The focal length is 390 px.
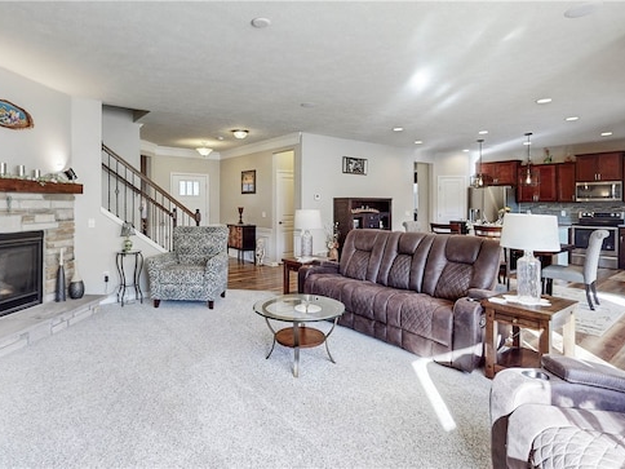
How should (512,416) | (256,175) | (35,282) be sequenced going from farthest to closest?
(256,175) > (35,282) > (512,416)

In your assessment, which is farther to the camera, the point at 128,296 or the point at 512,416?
the point at 128,296

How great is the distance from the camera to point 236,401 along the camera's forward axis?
8.37 ft

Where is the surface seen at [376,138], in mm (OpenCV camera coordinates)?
(1262, -1883, 7741)

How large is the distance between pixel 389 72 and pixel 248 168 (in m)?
5.20

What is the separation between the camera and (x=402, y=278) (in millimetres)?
3905

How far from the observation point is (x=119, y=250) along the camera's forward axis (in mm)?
5224

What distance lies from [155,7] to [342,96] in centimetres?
256

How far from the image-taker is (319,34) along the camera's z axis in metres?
3.08

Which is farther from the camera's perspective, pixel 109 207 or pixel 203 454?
pixel 109 207

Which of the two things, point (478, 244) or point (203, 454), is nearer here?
point (203, 454)

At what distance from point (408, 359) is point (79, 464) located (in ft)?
7.67

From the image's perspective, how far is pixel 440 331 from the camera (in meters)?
3.11

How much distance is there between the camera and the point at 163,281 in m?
4.84

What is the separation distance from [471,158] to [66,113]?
29.1 feet

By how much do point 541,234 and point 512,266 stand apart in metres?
3.88

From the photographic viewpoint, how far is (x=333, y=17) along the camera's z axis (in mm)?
2810

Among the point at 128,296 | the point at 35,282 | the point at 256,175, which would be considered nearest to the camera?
the point at 35,282

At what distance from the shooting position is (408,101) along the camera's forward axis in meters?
5.00

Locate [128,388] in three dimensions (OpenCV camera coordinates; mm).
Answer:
(-1280, 1069, 2741)

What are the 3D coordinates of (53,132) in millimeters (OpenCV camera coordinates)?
(-2998, -1182, 4565)

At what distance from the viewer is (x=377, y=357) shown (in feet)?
10.8

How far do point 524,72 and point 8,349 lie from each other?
17.8 ft
